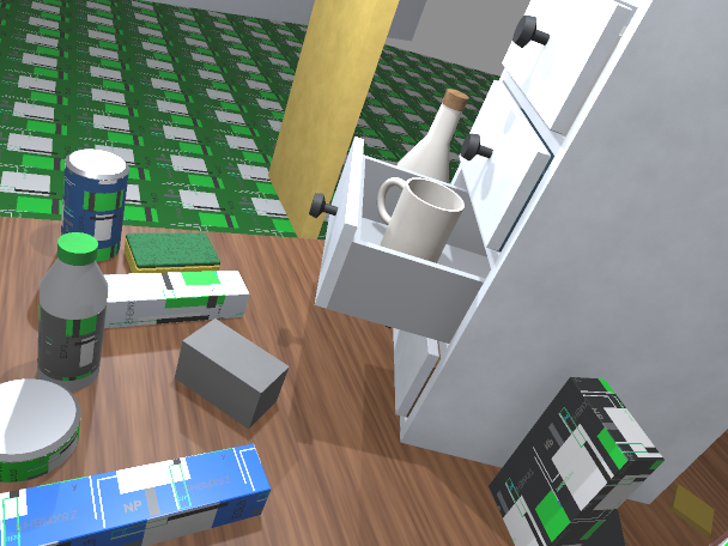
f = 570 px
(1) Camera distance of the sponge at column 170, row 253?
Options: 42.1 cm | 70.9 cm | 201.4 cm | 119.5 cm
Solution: 70.9 cm
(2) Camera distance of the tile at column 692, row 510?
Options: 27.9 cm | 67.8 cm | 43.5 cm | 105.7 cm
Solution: 67.8 cm
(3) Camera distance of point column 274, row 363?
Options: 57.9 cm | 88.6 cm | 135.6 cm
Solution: 57.9 cm
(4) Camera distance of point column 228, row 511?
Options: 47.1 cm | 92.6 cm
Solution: 47.1 cm
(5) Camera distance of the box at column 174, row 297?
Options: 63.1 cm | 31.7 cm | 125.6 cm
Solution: 63.1 cm
